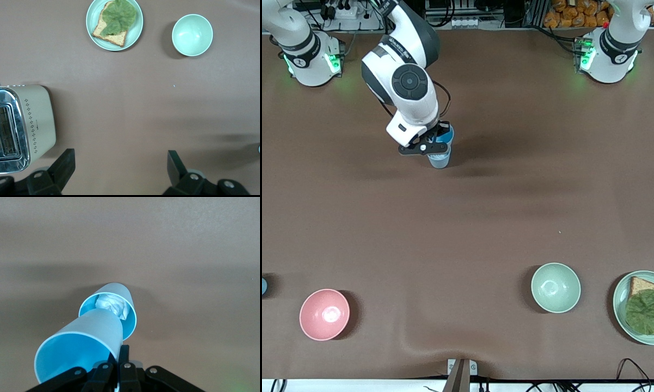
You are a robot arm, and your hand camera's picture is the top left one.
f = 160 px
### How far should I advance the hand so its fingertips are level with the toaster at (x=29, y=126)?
29.0 centimetres

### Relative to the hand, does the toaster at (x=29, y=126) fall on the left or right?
left

